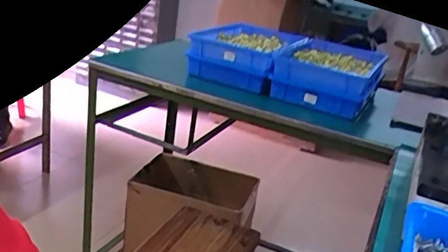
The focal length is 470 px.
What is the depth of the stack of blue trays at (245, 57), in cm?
135.1
